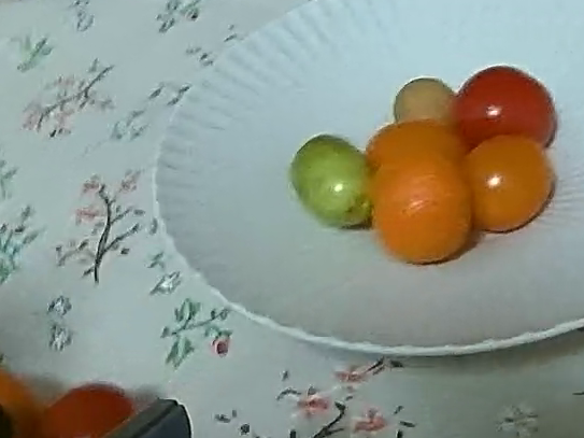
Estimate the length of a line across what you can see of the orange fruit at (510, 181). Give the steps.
Actual span ≈ 3.2 cm
Opposite edges: (501, 135), (520, 226)
Span in the image = √((520 - 501)² + (226 - 135)²) = 93 px
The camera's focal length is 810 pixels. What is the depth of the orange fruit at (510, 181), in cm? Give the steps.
Depth = focal length × actual span / span in the image = 810 × 3.2 / 93 = 27.9 cm
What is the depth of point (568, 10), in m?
0.326
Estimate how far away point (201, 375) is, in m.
0.258
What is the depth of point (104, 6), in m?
0.426
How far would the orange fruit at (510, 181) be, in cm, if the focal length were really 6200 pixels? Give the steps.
Depth = focal length × actual span / span in the image = 6200 × 3.2 / 93 = 213.3 cm
